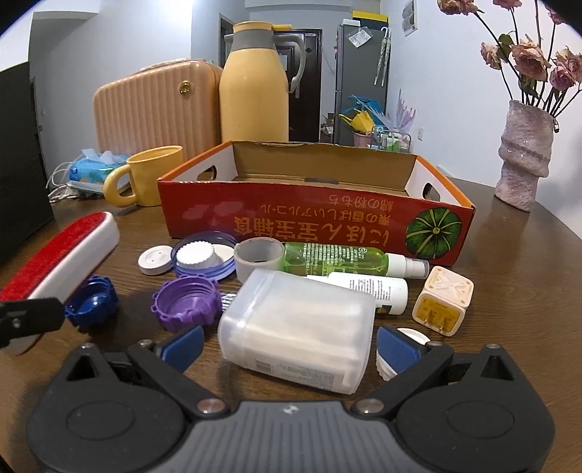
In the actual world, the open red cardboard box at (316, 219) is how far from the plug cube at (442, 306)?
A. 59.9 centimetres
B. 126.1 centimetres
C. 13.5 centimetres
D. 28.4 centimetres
C.
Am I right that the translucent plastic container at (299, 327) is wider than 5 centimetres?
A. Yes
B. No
A.
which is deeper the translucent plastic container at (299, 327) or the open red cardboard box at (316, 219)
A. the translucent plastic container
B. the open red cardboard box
B.
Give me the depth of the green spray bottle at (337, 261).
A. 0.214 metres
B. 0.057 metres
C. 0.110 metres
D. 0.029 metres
A.
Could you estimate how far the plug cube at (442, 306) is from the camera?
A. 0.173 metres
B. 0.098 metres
A.
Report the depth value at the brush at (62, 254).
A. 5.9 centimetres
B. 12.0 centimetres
B.
